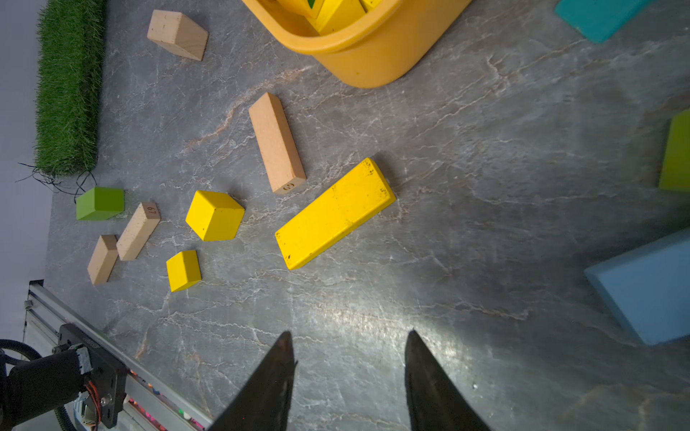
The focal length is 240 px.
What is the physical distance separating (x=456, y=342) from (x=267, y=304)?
14.5 cm

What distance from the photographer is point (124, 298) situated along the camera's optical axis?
12.36 inches

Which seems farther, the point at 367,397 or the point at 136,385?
the point at 136,385

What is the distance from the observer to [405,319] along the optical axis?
0.151 metres

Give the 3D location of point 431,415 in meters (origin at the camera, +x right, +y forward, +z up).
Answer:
(0.026, 0.073, -0.058)

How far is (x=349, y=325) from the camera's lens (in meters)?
0.168

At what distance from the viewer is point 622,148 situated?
0.365 ft

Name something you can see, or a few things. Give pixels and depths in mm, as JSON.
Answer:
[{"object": "plain tan bar", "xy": [275, 144], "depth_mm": 188}, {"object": "smaller loose cube", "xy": [182, 270], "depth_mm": 235}, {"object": "larger loose cube", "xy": [214, 216], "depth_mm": 197}, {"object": "long yellow bar", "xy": [335, 214], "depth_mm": 161}]

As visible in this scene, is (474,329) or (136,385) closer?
(474,329)

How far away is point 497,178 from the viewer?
0.133 metres

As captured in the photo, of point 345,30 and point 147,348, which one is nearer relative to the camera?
point 345,30

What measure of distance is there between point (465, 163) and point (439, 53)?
6.7 cm

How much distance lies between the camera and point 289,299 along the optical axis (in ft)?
0.631

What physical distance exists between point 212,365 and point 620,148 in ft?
1.063

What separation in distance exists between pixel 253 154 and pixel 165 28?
16.2 cm

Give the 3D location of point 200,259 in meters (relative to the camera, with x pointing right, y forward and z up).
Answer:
(-0.149, 0.246, -0.048)

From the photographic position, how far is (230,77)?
239 mm

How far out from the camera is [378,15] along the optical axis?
9.8 centimetres
